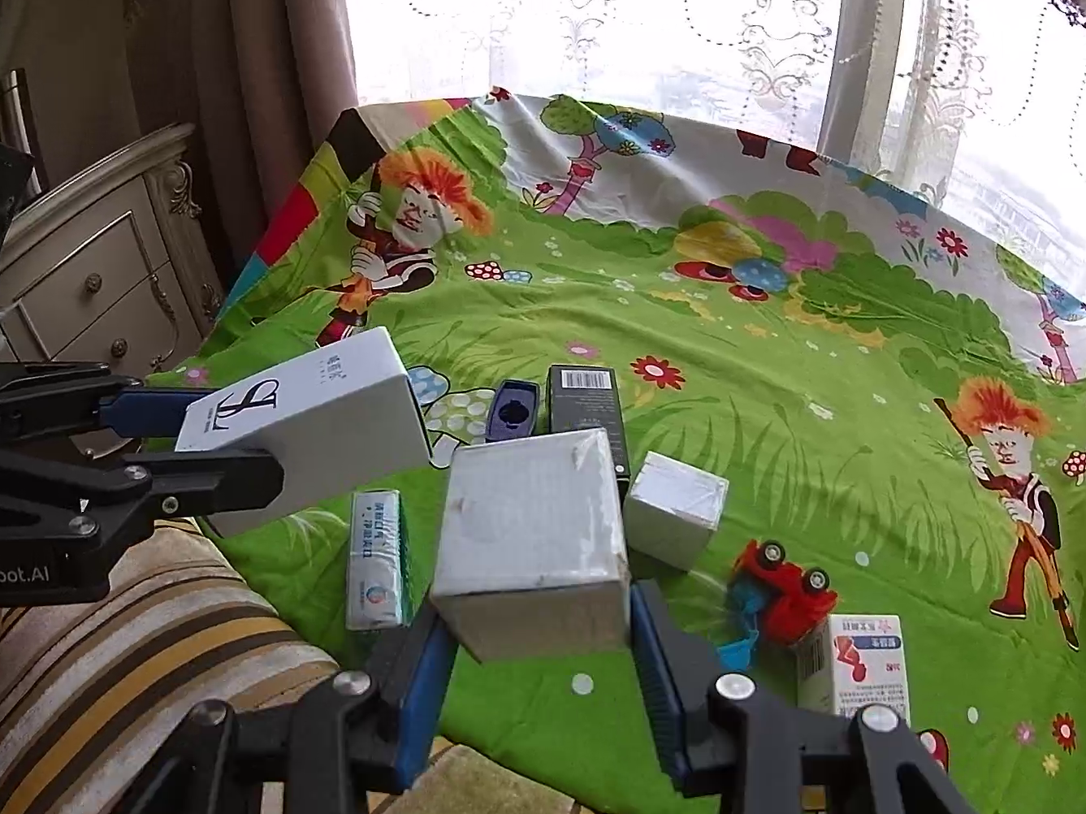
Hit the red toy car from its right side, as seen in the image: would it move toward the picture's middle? yes
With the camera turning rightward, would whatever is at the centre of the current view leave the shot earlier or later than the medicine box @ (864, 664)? earlier
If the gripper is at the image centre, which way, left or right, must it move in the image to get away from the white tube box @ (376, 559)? right
